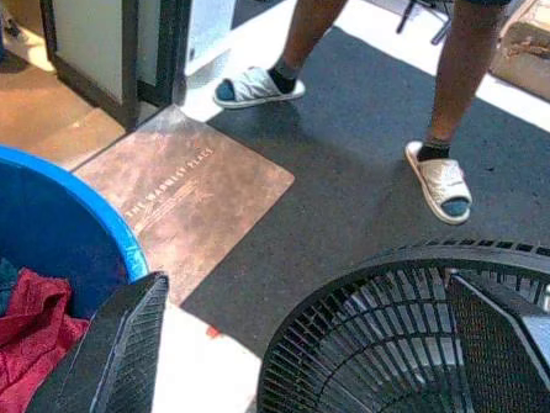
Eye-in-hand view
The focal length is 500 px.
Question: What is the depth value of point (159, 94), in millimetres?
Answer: 1222

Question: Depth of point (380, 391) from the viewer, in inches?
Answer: 13.4

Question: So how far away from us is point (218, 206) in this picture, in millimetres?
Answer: 1084

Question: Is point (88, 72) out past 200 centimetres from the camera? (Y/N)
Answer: N

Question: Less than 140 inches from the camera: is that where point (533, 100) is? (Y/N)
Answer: Y

